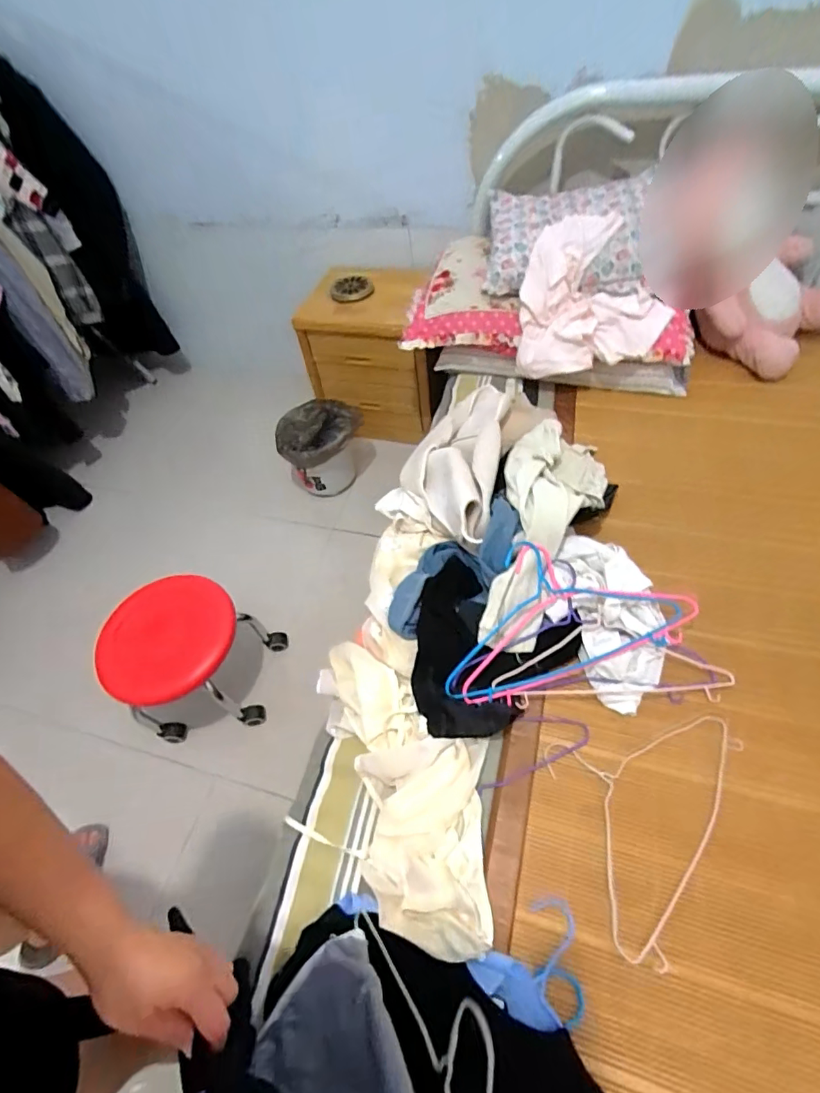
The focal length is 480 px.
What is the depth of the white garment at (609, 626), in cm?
86.1
